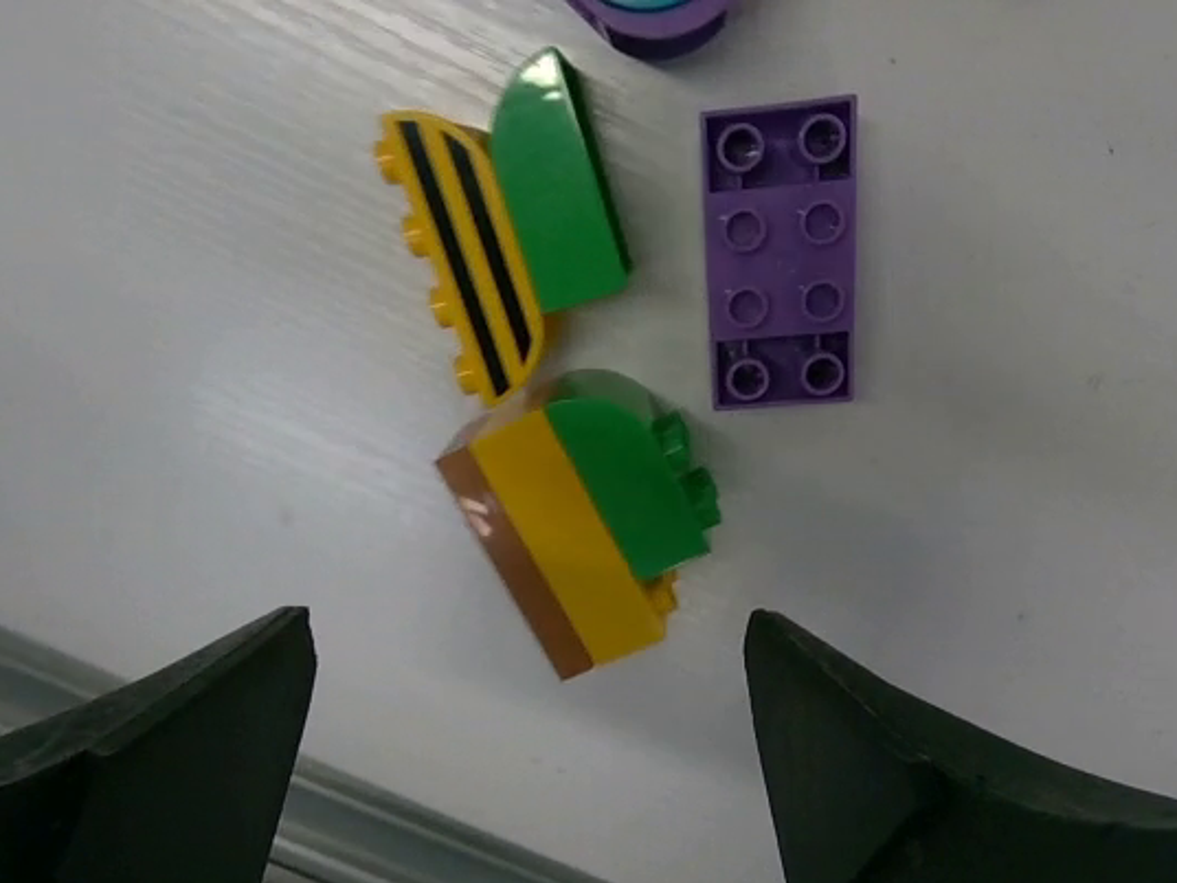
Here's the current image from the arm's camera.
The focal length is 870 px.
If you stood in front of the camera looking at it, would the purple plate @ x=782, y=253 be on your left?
Yes.
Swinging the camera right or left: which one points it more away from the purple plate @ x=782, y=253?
Left.
